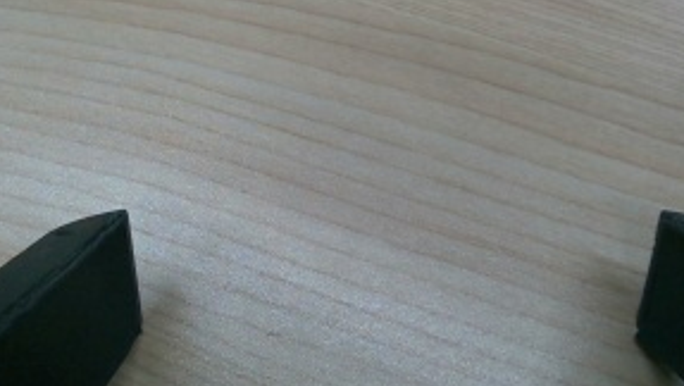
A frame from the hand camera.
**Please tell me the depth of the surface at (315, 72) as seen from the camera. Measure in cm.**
Approx. 12.3 cm.

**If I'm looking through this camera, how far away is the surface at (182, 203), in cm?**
Approx. 10.8 cm.

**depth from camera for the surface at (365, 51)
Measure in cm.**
Approx. 12.6 cm.

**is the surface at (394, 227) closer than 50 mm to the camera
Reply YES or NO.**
NO.

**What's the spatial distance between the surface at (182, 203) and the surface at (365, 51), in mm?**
Approx. 57 mm.

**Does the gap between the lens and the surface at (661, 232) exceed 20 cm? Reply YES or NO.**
NO.

